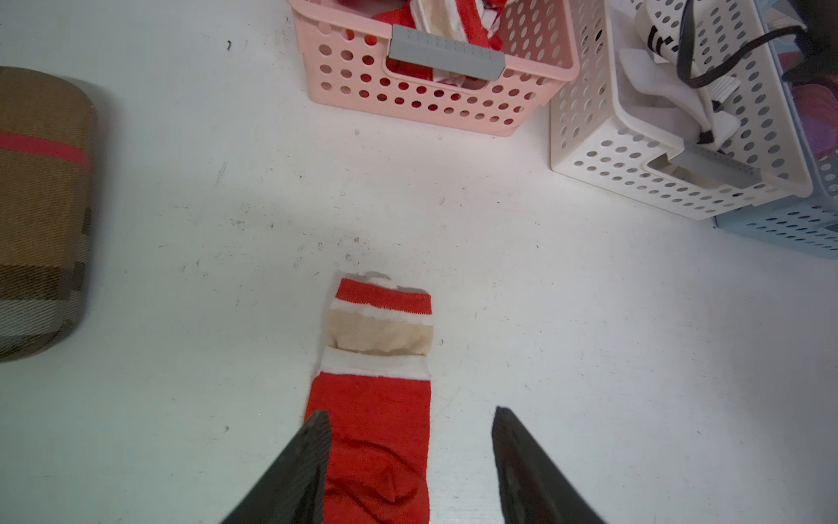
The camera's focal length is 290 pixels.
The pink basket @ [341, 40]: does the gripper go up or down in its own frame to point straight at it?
up
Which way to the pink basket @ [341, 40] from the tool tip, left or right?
left
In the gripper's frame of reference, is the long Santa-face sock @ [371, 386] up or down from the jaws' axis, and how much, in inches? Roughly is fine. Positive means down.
3
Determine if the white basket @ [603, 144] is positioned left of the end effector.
No.
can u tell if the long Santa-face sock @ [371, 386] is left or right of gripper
left
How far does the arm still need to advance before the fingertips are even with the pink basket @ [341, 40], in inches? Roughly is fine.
7
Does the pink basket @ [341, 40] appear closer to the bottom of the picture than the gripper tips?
No.
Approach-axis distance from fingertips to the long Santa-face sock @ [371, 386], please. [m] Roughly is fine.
0.08
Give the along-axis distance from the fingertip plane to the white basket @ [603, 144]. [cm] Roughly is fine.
20
